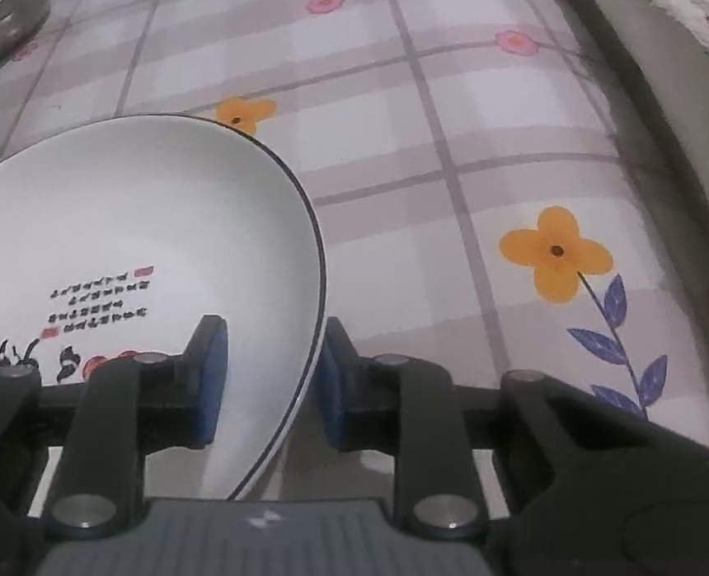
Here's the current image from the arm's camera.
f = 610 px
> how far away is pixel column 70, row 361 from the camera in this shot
0.173 meters
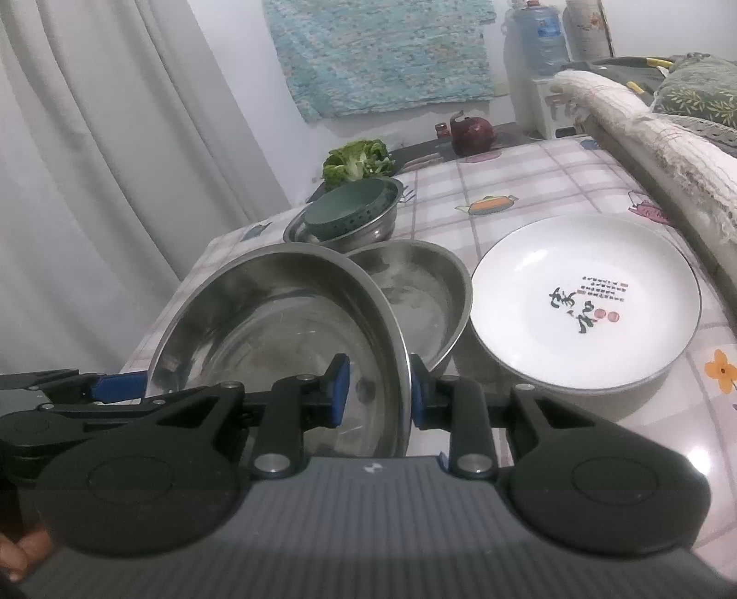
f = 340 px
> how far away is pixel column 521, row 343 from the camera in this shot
0.239 meters
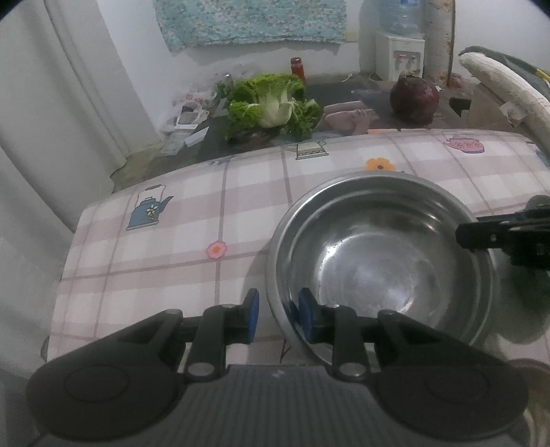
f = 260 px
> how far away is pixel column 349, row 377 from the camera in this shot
0.056 meters
